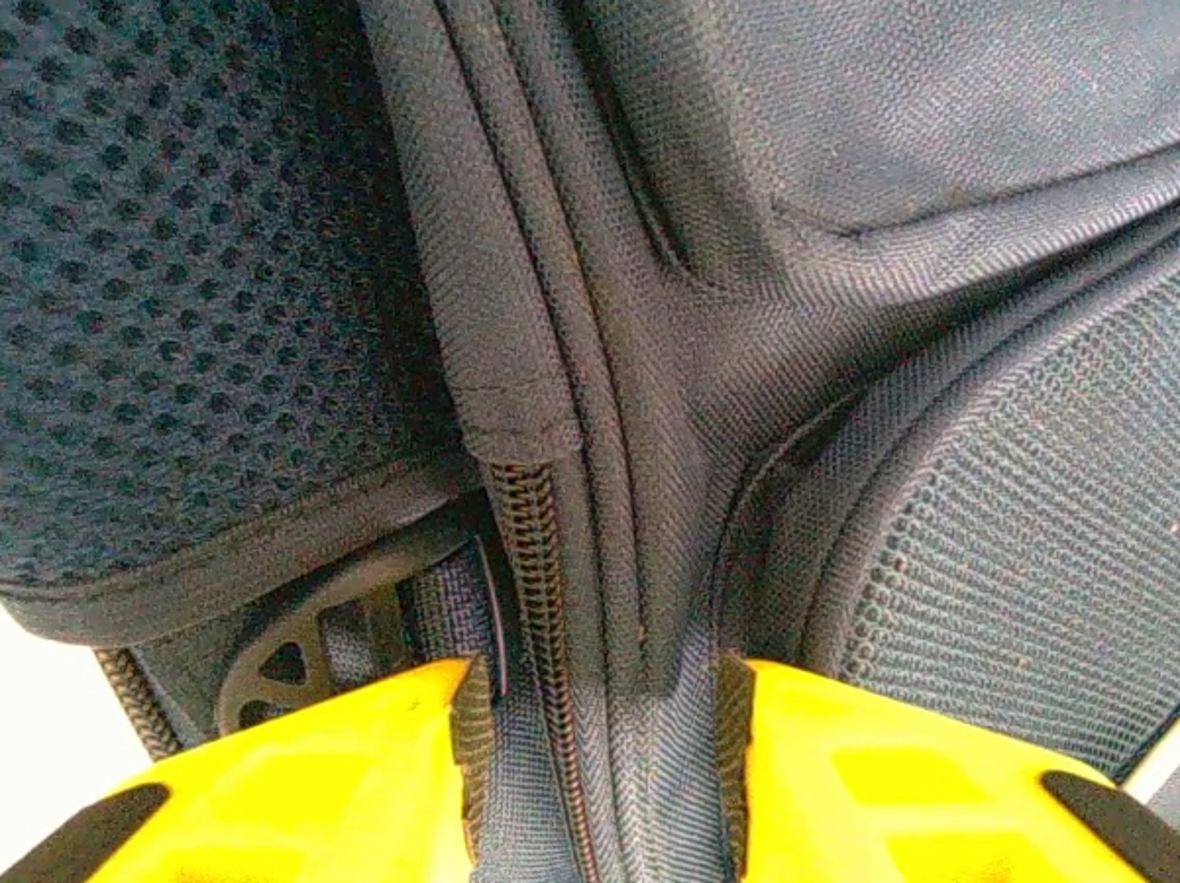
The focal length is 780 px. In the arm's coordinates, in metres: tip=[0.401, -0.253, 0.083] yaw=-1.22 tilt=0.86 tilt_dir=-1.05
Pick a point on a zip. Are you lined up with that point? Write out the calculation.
Zip: pixel (531, 589)
Going straight down, the gripper lands at: (602, 698)
Error right in the image ≈ -0.007 m
Error up in the image ≈ 0.016 m
Image right, in the arm's axes = (cos(yaw), sin(yaw)) = (cos(-1.22), sin(-1.22)) = (0.344, -0.939)
Image up, in the arm's axes = (-sin(yaw), cos(yaw)) = (0.939, 0.344)
Move = error right × image right + error up × image up = -0.007 × (0.344, -0.939) + 0.016 × (0.939, 0.344) = (0.013, 0.012) m
Goal = tip + move = (0.401, -0.253) + (0.013, 0.012) = (0.414, -0.241) m
Length of the move = √(0.013² + 0.012²) = 0.018 m
Lined up (within 0.02 m)? 0.018 < 0.02, so yes
